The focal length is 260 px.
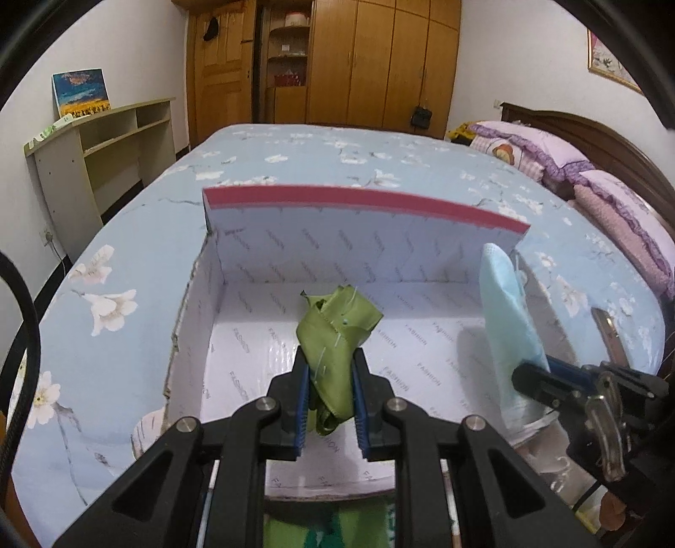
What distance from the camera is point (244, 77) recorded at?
79.34 inches

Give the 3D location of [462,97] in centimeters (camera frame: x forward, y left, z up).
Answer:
(194.4, -147.9, 208.5)

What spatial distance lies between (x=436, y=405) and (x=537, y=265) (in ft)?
1.06

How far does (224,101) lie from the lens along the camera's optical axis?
2222 millimetres

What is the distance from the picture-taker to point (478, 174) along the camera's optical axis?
0.69 meters

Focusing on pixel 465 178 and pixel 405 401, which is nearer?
pixel 405 401

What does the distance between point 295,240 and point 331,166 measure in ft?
1.27

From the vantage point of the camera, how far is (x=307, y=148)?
24.57 inches

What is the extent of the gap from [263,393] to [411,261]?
0.522 ft

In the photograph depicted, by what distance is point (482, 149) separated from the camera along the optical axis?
113.7 cm

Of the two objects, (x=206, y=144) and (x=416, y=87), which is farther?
(x=416, y=87)

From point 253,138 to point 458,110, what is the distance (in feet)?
8.58

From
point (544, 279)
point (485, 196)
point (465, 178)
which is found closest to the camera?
point (544, 279)

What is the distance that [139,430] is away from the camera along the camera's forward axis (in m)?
0.12

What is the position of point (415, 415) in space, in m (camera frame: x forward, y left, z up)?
(0.072, -0.029, -0.041)

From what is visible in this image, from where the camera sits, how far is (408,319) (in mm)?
205

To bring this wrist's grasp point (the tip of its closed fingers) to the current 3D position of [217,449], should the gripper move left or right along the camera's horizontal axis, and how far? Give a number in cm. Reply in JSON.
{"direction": "left", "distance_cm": 3.3}

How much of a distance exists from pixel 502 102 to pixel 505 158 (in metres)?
1.26

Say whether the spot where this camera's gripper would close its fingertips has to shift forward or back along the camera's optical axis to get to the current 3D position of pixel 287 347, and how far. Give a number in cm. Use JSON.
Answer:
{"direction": "forward", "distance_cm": 4.7}

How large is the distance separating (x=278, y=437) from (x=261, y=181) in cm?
42.1

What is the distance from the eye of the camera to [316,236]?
185 mm

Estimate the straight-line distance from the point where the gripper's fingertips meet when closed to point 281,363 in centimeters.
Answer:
5.1

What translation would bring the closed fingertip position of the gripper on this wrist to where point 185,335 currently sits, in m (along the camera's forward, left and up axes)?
(0.001, 0.080, 0.008)

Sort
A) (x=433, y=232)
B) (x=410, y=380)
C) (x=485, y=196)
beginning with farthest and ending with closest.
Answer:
1. (x=485, y=196)
2. (x=433, y=232)
3. (x=410, y=380)

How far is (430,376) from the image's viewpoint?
0.559 feet

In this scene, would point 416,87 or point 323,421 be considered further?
point 416,87

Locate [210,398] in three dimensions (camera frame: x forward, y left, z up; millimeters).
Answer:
(145, 75, -72)
